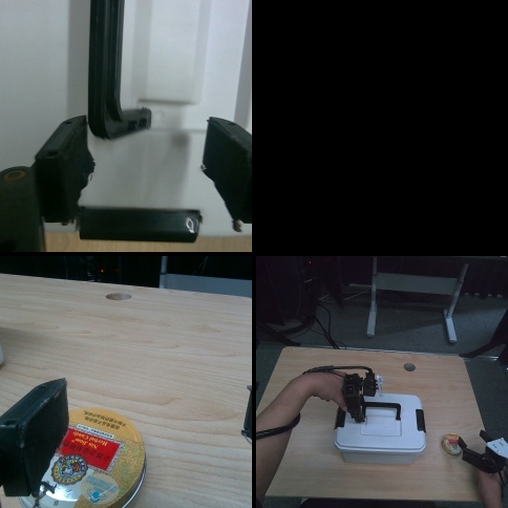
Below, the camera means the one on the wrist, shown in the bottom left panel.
Question: Estimate the true distance between the surface at [248, 457] and the tin @ [96, 461].
Answer: 0.103 m.

Question: In this image, is the surface at [213, 292] over 0.9 m away from the camera? Reply YES or NO.
Answer: YES.

Question: Could you tell me how far apart the surface at [7, 281] and the surface at [40, 434] really are?
Answer: 0.569 m.

Question: how far away is the surface at [10, 474] from the camera in this shot
Answer: 0.066 m.

